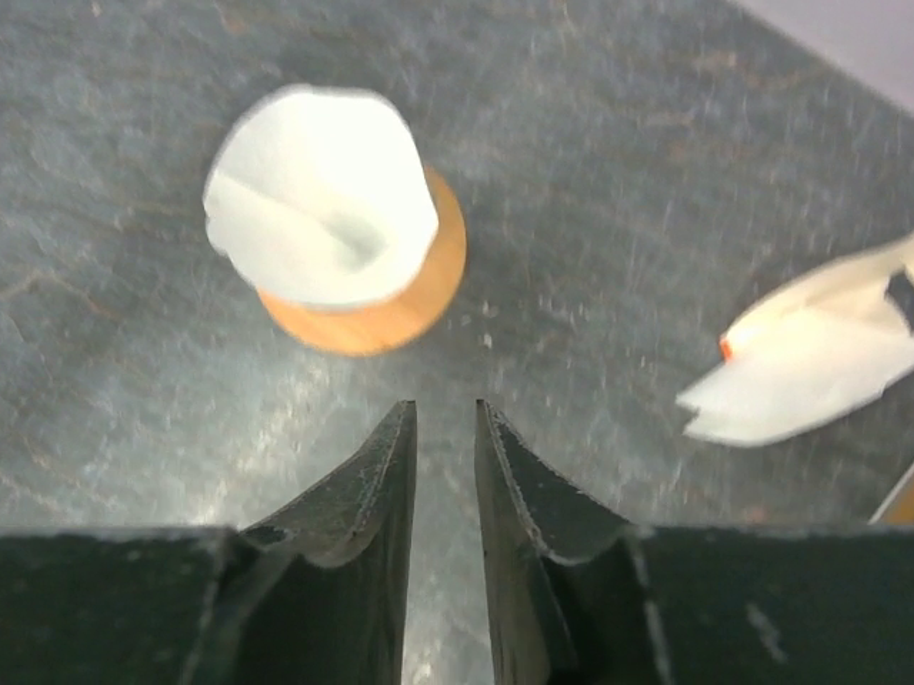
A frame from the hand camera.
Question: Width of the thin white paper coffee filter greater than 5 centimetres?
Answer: yes

